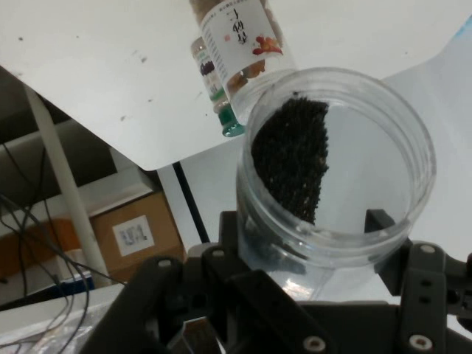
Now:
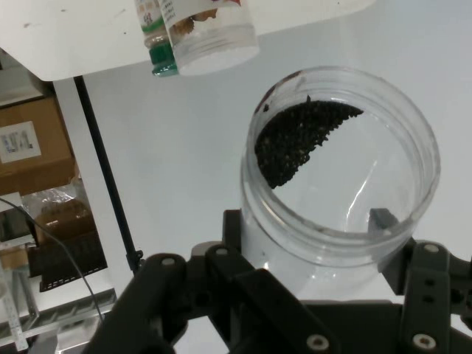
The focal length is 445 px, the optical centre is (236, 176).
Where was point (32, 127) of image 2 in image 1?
[146, 221]
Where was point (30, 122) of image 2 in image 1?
[144, 215]
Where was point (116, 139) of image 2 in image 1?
[216, 219]
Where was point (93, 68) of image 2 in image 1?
[187, 154]
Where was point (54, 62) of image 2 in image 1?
[151, 150]
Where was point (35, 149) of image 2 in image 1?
[149, 240]
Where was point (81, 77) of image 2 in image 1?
[179, 165]
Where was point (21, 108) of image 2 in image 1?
[135, 204]
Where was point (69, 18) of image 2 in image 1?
[156, 107]
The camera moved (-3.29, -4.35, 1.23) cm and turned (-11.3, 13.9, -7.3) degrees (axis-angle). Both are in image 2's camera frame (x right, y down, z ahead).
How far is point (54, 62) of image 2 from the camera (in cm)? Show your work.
In image 1: (151, 150)
Lens distortion: small
Corrected for the turn = (151, 150) rotated by (11.3, -13.9, 7.3) degrees = (36, 34)
Parallax in y = 34 - 62 = -28 px
Pixels from centre = 34 - 176 = -142 px
Depth = (focal length × move down - pixels from centre × move ahead) / parallax = (445 × (-4.35) - (-142) × 1.23) / (-28) = (-1935.75 - (-174.66)) / (-28) = -1761.09 / (-28) = 62.9 cm
